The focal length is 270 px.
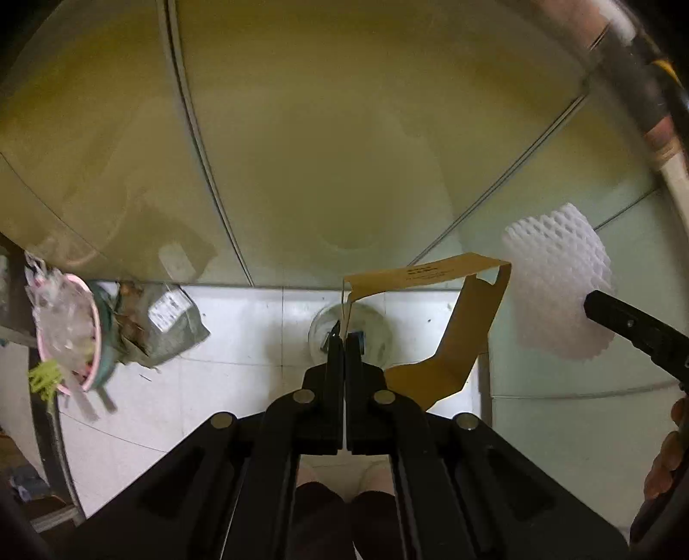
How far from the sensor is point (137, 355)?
0.499 meters

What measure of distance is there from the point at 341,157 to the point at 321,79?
0.302 feet

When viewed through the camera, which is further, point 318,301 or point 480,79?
point 318,301

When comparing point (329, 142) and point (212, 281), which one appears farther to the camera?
point (212, 281)

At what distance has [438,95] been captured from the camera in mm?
164

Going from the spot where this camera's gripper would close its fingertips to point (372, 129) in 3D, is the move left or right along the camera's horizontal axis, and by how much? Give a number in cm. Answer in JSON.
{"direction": "right", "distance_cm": 2.4}

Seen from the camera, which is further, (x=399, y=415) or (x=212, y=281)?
(x=212, y=281)

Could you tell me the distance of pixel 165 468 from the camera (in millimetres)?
42

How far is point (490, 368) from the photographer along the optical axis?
2.235ft

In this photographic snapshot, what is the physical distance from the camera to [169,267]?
48.5cm

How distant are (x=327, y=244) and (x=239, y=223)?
0.146 metres

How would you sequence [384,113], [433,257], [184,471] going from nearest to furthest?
[184,471], [384,113], [433,257]

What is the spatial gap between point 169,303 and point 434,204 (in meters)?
0.632

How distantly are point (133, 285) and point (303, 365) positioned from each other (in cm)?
51.1

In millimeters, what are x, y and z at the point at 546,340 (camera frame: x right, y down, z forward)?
(471, 145, 476)

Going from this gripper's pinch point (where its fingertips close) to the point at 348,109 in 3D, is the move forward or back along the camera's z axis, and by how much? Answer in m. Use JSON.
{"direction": "forward", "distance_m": 0.053}

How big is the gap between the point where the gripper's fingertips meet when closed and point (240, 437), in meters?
0.074

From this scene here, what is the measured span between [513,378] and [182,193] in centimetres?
81.4

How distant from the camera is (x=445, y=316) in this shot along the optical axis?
762 mm

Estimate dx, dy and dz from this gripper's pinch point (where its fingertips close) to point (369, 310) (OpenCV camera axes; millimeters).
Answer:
(53, 35, 440)

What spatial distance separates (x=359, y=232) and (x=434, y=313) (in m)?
0.470

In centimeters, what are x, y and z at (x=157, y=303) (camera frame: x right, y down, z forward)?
(-47.4, 6.3, 54.5)

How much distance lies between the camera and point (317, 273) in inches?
22.65

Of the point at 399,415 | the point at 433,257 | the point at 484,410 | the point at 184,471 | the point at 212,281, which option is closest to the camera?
the point at 184,471

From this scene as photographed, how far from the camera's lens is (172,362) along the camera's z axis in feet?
1.849

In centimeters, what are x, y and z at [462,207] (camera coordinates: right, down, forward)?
(15.9, -9.6, 32.6)

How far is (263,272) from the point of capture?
553 mm
